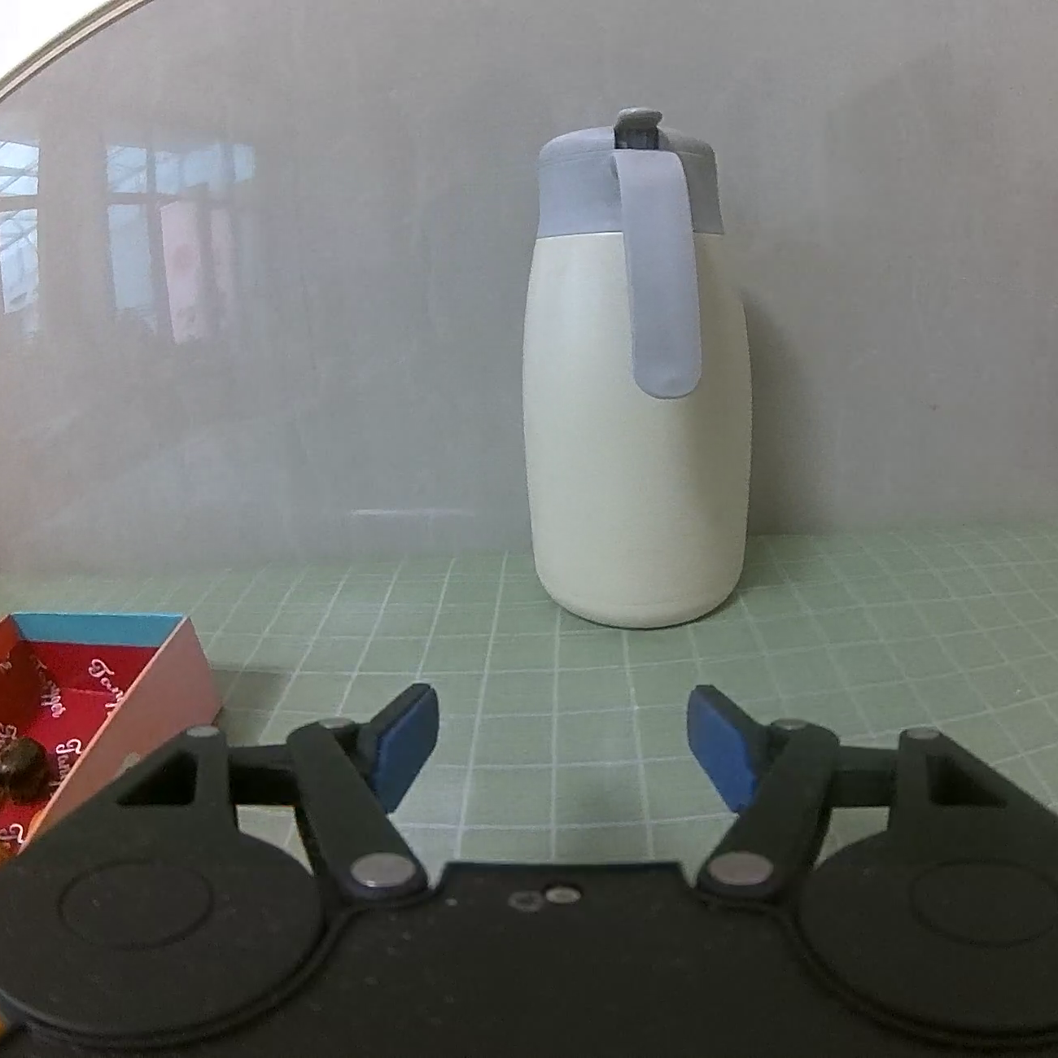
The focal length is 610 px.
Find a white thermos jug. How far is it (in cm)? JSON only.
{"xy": [635, 325], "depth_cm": 22.0}
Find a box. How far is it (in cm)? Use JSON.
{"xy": [101, 688], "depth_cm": 28.3}
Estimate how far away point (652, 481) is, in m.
0.294
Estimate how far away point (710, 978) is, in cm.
4.2
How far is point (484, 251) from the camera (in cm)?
37.0
